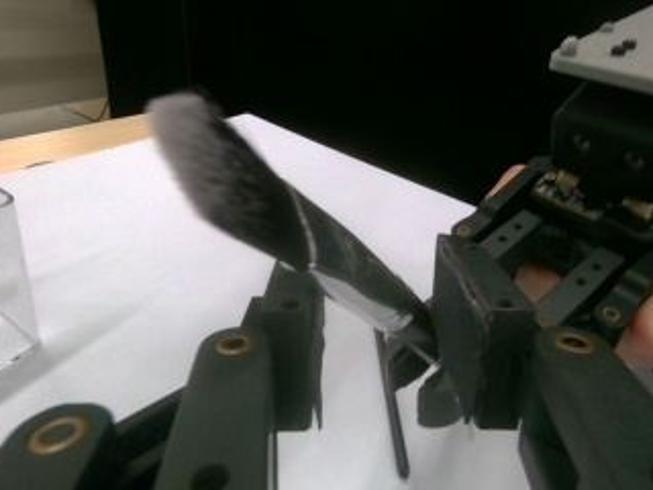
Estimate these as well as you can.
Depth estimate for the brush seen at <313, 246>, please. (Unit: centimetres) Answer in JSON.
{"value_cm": 7.0}
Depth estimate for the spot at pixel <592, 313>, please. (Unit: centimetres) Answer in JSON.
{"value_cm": 14.4}
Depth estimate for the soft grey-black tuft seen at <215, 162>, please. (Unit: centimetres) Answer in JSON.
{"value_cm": 5.9}
